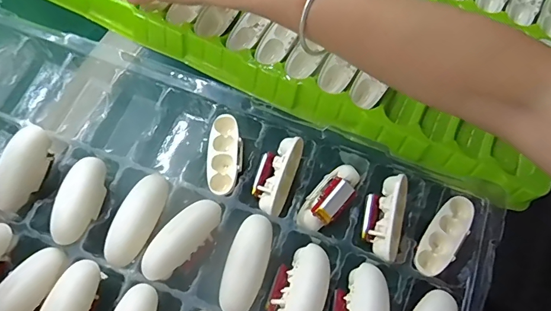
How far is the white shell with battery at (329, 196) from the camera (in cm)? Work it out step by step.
Opposite edges: (354, 168), (303, 227)
Physical span ≈ 5.9 cm
Span in pixels = √((354 − 303)² + (227 − 168)²) = 78 px
Focal length ≈ 400 px
Distance from the camera = focal length × physical span / span in pixels = 400 × 5.9 / 78 = 30.3 cm
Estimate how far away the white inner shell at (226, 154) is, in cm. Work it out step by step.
Opposite edges: (226, 114), (223, 195)
Physical span ≈ 6.4 cm
Span in pixels = √((226 − 223)² + (195 − 114)²) = 81 px
Distance from the camera = focal length × physical span / span in pixels = 400 × 6.4 / 81 = 31.6 cm
